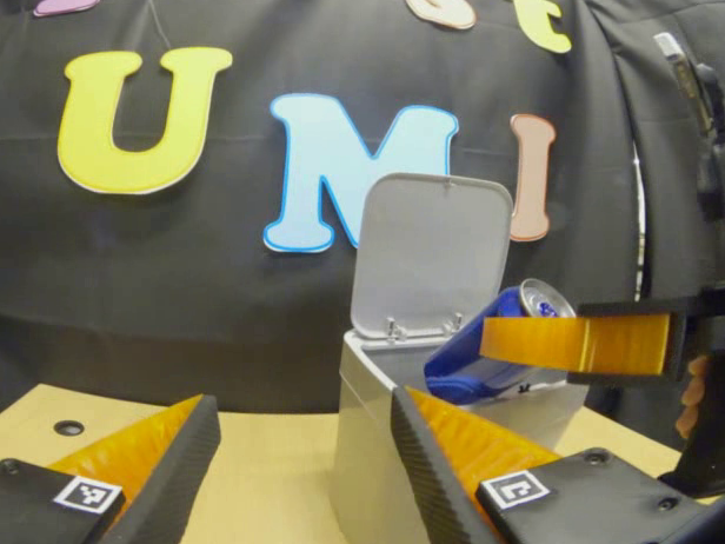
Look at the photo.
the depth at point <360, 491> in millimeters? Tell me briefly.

The camera is separated from point <360, 491> by 361mm.

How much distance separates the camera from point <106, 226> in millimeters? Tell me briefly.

The scene depth at point <106, 226> is 617mm.

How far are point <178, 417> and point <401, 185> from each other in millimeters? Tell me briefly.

Taking depth into account, point <178, 417> and point <401, 185> are 381mm apart.

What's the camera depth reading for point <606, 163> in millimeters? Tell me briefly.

The picture puts point <606, 163> at a depth of 927mm.

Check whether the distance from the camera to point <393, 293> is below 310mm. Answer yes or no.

No

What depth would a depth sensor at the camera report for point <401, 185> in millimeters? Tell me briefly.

In this image, the depth of point <401, 185> is roughly 437mm.

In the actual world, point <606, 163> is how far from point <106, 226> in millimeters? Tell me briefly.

Measured in 3D, the distance from point <606, 163> to point <106, 226> is 1327mm.

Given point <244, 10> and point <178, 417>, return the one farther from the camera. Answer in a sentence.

Of point <244, 10> and point <178, 417>, the one farther from the camera is point <244, 10>.

